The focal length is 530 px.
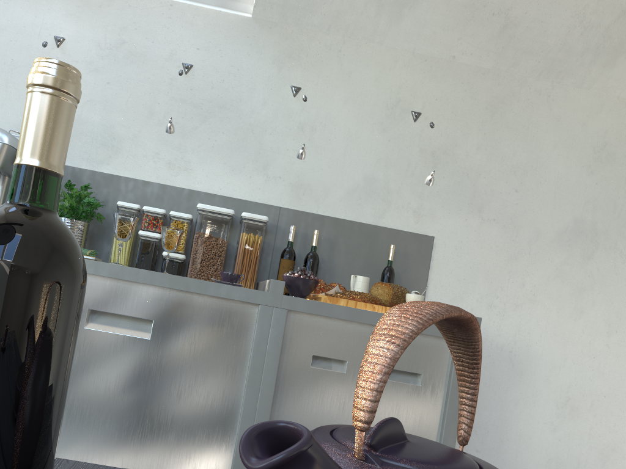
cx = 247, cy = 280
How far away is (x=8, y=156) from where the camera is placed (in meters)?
2.13

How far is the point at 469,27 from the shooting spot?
254 cm

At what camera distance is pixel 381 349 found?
276mm

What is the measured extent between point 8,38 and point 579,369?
3166mm

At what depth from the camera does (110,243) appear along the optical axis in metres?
2.49

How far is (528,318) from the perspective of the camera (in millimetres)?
2643

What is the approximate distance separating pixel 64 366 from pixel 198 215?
207 cm

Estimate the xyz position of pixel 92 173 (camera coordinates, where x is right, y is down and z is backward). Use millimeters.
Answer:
(-716, -499, -2490)

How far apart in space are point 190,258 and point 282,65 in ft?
3.47

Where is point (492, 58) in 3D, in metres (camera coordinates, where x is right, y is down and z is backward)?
(1.22, -1.09, -2.63)

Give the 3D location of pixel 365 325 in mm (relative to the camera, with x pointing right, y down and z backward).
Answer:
(446, 171, -2024)

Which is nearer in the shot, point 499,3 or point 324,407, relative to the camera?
point 324,407

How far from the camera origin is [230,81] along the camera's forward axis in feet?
8.41

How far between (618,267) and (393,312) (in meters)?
2.98

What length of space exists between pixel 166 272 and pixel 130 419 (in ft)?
2.27

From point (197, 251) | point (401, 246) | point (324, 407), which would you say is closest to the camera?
point (324, 407)

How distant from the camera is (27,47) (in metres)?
2.49

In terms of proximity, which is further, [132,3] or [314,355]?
[132,3]

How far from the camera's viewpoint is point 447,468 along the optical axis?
0.28 m

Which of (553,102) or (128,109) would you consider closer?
(128,109)

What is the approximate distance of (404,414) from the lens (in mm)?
2027

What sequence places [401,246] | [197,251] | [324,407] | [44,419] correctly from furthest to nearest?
[401,246] → [197,251] → [324,407] → [44,419]

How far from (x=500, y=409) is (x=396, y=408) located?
913mm
